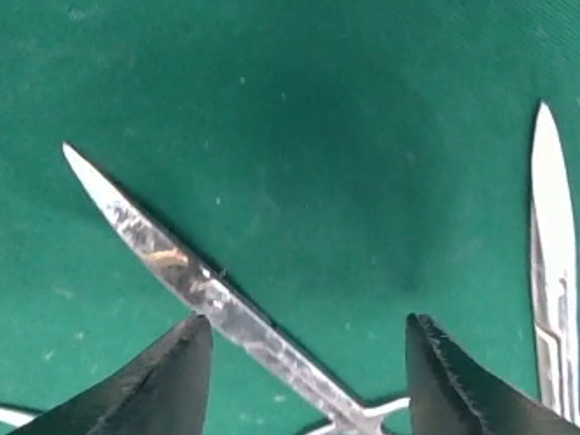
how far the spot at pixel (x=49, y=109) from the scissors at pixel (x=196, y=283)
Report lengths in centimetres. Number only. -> 5
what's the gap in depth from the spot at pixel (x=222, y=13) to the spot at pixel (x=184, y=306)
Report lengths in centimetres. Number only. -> 5
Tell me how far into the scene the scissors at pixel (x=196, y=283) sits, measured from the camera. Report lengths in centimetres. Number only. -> 16
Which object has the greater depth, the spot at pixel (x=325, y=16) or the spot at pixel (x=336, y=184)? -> spot at pixel (x=336, y=184)
